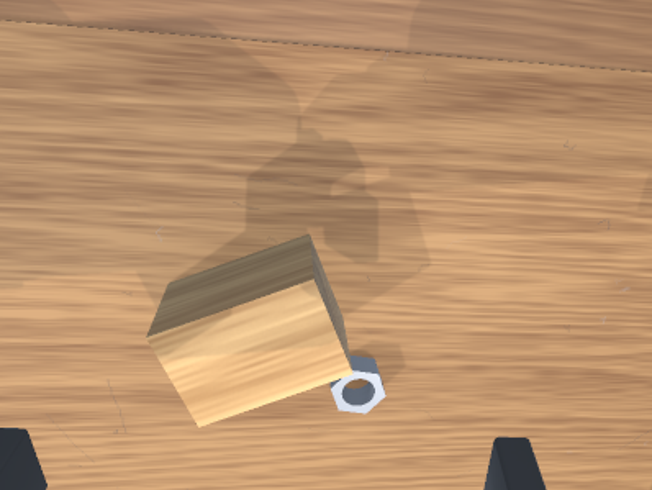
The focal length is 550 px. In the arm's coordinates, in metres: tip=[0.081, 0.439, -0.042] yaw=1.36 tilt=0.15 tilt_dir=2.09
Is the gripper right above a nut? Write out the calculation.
Nut: at (362, 394)
Where the gripper would land: (268, 370)
Error right in the image ≈ 0.029 m
Error up in the image ≈ -0.032 m
Image right, in the arm's axes = (cos(yaw), sin(yaw)) = (cos(1.36), sin(1.36)) = (0.209, 0.978)
Image up, in the arm's axes = (-sin(yaw), cos(yaw)) = (-0.978, 0.209)
Move = error right × image right + error up × image up = 0.029 × (0.209, 0.978) + (-0.032) × (-0.978, 0.209) = (0.037, 0.022) m
Target = tip + move = (0.081, 0.439) + (0.037, 0.022) = (0.118, 0.461) m
Length of the move = √(0.037² + 0.022²) = 0.043 m
Lined up (within 0.02 m)? 0.043 ≥ 0.02, so no
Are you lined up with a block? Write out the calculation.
Block: at (251, 331)
Where the gripper would land: (268, 370)
Error right in the image ≈ -0.004 m
Error up in the image ≈ 0.011 m
Image right, in the arm's axes = (cos(yaw), sin(yaw)) = (cos(1.36), sin(1.36)) = (0.209, 0.978)
Image up, in the arm's axes = (-sin(yaw), cos(yaw)) = (-0.978, 0.209)
Move = error right × image right + error up × image up = -0.004 × (0.209, 0.978) + 0.011 × (-0.978, 0.209) = (-0.012, -0.002) m
Target = tip + move = (0.081, 0.439) + (-0.012, -0.002) = (0.069, 0.437) m
Length of the move = √((-0.012)² + (-0.002)²) = 0.012 m
Lined up (within 0.02 m)? 0.012 < 0.02, so yes
